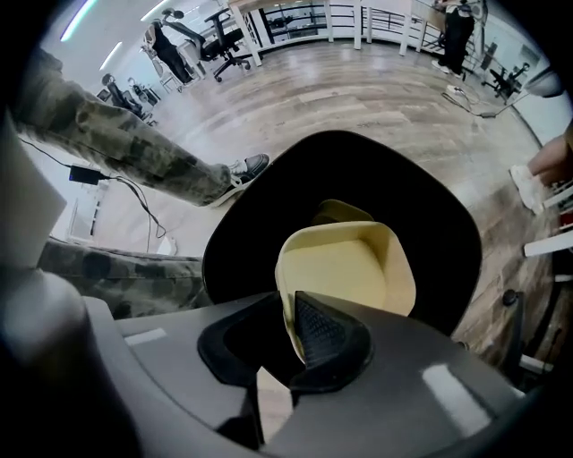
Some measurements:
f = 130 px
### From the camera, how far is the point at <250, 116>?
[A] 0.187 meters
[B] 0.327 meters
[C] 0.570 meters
[C]

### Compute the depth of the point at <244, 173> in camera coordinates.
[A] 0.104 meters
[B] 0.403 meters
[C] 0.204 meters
[B]

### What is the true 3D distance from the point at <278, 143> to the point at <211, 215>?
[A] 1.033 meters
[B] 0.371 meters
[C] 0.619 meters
[B]

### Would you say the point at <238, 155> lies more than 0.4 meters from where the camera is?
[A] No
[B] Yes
[B]

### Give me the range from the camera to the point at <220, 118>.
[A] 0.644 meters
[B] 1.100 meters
[A]

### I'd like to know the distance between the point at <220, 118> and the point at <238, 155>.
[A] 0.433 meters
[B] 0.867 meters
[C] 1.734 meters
[A]

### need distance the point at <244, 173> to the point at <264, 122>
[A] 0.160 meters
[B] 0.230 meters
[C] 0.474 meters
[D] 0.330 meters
[D]

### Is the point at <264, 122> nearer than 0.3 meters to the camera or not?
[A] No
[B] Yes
[A]

